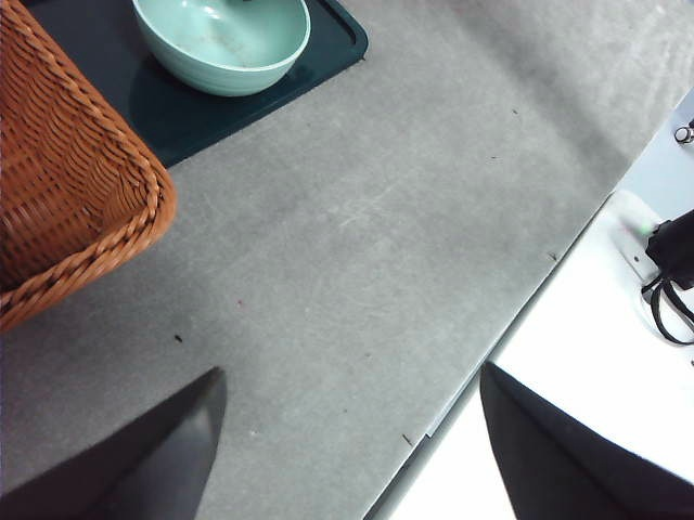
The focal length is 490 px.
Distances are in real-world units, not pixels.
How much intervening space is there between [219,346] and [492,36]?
0.45 meters

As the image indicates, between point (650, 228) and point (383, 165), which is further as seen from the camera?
point (650, 228)

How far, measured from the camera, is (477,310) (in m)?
0.39

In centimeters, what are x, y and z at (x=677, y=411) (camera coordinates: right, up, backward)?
(27.2, -12.8, -41.8)

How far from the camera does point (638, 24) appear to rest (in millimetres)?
675

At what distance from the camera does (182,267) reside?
0.31 m

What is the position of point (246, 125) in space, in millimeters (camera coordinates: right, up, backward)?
(-83, 104, -377)

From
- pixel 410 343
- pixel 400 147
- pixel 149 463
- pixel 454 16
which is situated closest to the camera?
pixel 149 463

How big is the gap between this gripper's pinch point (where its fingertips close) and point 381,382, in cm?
21.6

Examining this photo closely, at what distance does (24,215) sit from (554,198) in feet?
1.39

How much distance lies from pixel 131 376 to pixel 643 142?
57.2 cm

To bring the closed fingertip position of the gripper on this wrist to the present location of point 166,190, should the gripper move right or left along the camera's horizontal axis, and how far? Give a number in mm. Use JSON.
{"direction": "left", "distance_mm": 103}

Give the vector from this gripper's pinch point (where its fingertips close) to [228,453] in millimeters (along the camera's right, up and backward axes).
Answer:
(-73, -80, -159)

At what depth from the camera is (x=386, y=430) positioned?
32.1 cm

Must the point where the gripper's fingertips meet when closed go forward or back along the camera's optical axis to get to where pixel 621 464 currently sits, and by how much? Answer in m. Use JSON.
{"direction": "back", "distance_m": 0.046}

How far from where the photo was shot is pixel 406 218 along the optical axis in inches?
15.60

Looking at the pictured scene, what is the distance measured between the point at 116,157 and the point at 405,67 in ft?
0.96

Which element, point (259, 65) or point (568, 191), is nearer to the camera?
point (259, 65)

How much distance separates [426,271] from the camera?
1.256 feet

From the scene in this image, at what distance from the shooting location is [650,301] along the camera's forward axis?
0.46 meters

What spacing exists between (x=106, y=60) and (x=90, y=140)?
0.11 m

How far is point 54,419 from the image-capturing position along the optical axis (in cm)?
25.9

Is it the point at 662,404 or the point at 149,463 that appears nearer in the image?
the point at 149,463

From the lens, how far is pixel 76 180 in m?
0.29

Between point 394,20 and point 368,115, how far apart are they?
13.2cm

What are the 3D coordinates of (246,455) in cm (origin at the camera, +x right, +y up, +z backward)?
(-6.3, -11.3, -28.5)

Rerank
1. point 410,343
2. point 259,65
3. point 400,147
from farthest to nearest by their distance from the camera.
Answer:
point 400,147, point 259,65, point 410,343
